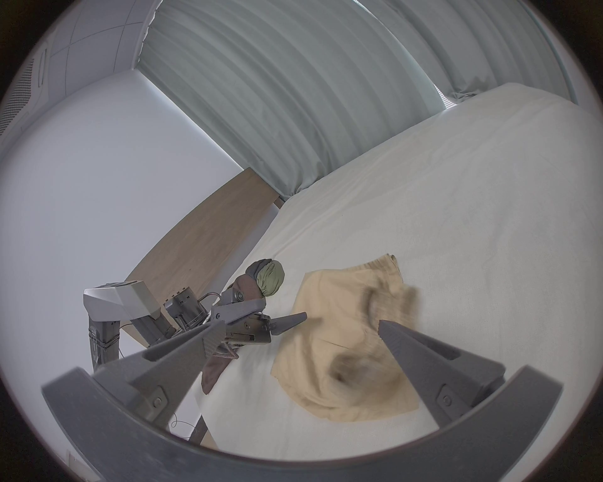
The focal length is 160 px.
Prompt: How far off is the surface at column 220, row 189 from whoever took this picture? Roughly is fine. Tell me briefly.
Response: Looking through the camera, the surface at column 220, row 189 is about 115 centimetres away.

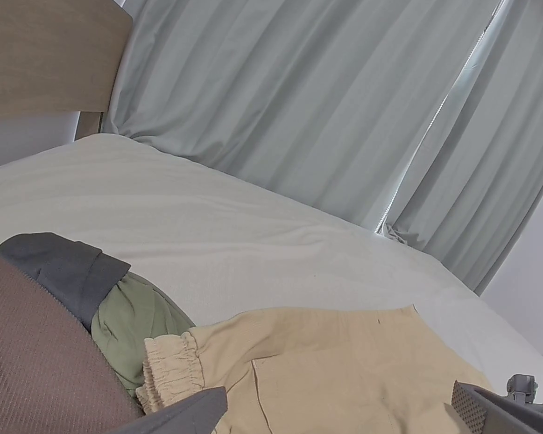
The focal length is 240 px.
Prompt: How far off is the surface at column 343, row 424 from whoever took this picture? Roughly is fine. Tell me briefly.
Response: Looking through the camera, the surface at column 343, row 424 is about 16 centimetres away.

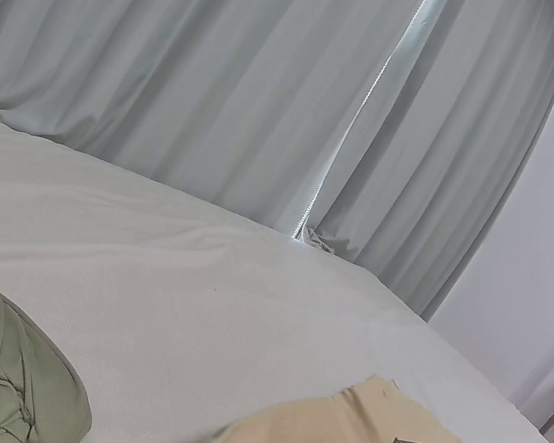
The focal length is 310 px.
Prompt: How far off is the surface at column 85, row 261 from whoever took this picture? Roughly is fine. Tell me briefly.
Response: Looking through the camera, the surface at column 85, row 261 is about 35 centimetres away.

